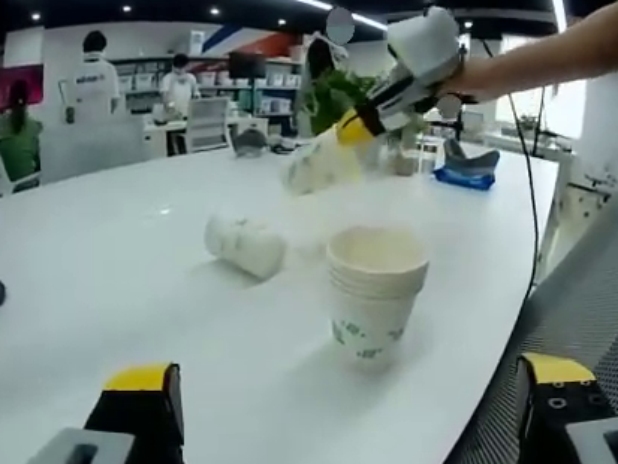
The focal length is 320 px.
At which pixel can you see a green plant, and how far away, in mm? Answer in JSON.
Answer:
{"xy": [337, 98], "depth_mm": 799}

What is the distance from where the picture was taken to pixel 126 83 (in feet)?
12.993

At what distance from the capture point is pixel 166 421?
71 mm

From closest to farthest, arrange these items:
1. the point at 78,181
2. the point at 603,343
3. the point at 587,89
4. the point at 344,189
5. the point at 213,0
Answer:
1. the point at 603,343
2. the point at 344,189
3. the point at 78,181
4. the point at 587,89
5. the point at 213,0

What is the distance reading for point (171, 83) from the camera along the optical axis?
143.12 inches

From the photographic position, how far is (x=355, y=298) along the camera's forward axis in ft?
0.643

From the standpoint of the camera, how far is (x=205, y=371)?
0.234 metres

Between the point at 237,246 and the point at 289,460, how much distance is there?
0.252 m

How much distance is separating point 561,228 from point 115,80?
4.190m

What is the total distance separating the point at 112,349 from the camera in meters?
0.242

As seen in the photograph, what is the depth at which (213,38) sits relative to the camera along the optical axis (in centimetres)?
481.9

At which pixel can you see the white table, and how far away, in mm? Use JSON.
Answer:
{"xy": [86, 247], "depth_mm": 423}

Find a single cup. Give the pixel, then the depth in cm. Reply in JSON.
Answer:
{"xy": [246, 243], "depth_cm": 36.2}

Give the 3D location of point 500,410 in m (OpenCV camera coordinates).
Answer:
(0.142, 0.143, 0.183)

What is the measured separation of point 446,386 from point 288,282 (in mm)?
212

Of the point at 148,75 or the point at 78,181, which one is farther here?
the point at 148,75

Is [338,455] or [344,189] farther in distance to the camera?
[344,189]

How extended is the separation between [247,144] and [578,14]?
505.9 cm

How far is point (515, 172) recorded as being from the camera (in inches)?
40.43

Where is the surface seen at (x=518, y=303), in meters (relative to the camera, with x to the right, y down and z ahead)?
(0.242, 0.087, 0.305)
